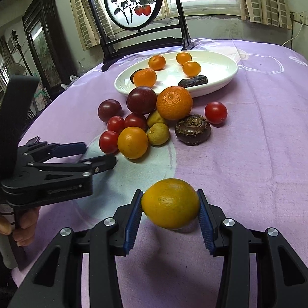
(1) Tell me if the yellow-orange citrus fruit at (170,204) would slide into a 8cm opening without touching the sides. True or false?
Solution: true
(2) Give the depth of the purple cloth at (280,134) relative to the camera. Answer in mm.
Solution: approx. 154mm
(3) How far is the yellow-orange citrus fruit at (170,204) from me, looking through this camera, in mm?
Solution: approx. 90mm
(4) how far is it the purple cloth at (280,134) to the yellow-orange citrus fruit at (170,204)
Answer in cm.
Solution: approx. 16.3cm
